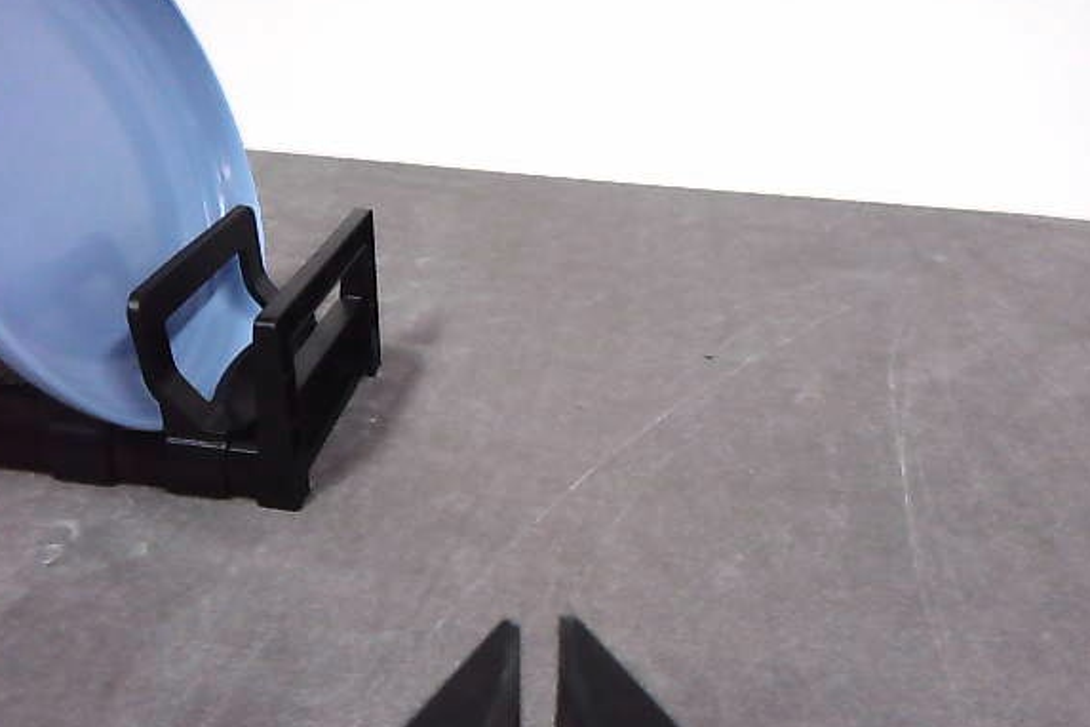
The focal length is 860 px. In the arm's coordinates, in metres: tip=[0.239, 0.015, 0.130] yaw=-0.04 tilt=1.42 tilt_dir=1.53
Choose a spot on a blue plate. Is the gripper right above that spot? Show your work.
Blue plate: at (63, 200)
Going straight down, the gripper lands: below the image
Gap right in the image ≈ -0.179 m
Gap up in the image ≈ 0.234 m
Image right, in the arm's axes = (cos(yaw), sin(yaw)) = (cos(-0.04), sin(-0.04)) = (0.999, -0.040)
Image up, in the arm's axes = (-sin(yaw), cos(yaw)) = (0.040, 0.999)
Move = gap right × image right + gap up × image up = -0.179 × (0.999, -0.040) + 0.234 × (0.040, 0.999) = (-0.169, 0.241) m
New position = tip + move = (0.239, 0.015) + (-0.169, 0.241) = (0.070, 0.256) m
Length of the move = √((-0.169)² + 0.241²) = 0.294 m
Lined up (within 0.02 m)? 0.294 ≥ 0.02, so no
